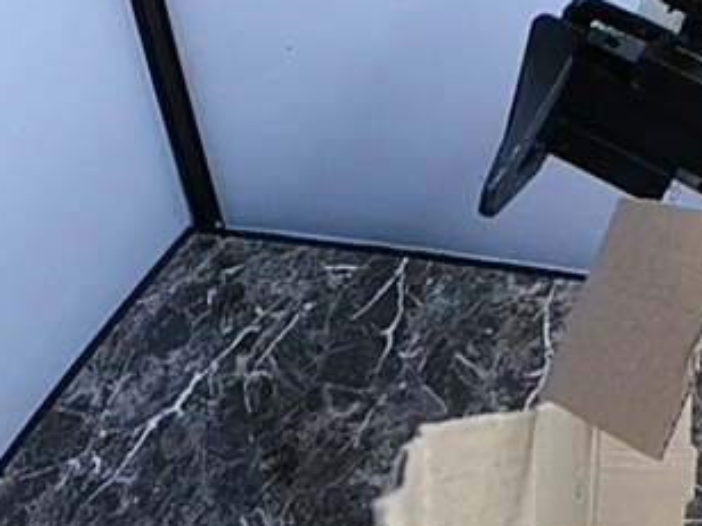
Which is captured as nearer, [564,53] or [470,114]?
[564,53]

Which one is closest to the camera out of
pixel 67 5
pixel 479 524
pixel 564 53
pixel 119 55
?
pixel 479 524

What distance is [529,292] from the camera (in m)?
0.827

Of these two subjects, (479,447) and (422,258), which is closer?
(479,447)

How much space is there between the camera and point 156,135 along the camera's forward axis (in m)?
0.974

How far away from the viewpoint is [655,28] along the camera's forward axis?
0.937 feet

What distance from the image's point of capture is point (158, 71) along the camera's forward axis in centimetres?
94.9

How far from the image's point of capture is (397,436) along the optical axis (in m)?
0.694

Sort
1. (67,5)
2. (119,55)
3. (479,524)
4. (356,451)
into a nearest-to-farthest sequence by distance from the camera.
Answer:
(479,524) → (356,451) → (67,5) → (119,55)

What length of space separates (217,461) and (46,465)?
185 millimetres

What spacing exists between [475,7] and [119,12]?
16.24 inches

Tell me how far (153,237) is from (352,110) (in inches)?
11.89

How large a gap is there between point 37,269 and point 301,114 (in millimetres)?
361

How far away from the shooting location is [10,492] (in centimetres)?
70.6

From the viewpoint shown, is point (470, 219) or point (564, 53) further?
point (470, 219)

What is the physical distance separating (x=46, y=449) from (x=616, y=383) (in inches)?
28.50

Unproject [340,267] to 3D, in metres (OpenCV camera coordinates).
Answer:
(-0.012, 0.005, 0.908)

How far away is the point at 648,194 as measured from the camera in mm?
302

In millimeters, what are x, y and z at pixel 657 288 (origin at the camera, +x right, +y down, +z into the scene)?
(59, 4, 144)

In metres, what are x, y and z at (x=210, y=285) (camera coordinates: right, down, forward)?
(-0.166, 0.025, 0.919)

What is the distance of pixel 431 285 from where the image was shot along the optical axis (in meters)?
0.860

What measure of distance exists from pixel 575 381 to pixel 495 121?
0.731 m

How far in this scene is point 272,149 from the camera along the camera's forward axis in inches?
39.11
